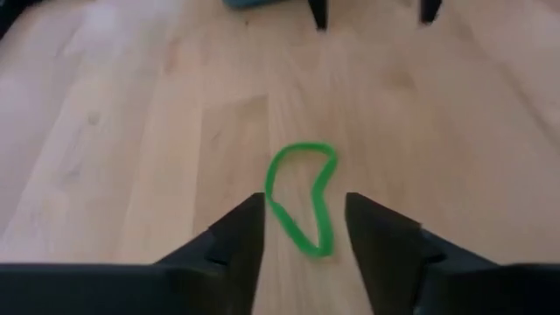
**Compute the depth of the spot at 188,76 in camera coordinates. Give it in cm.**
It's 23.2 cm away.

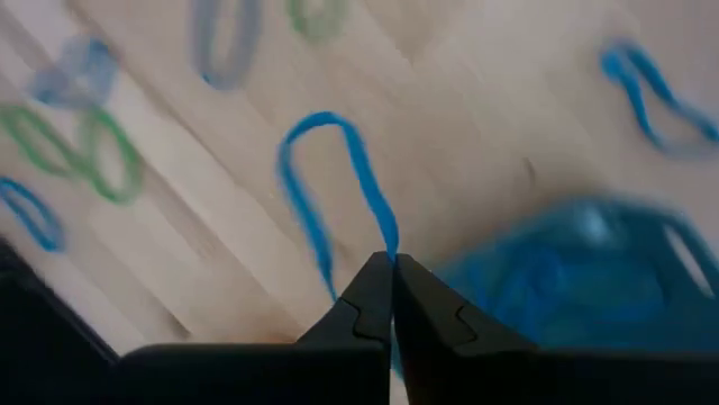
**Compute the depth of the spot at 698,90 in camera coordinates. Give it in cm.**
It's 18.1 cm away.

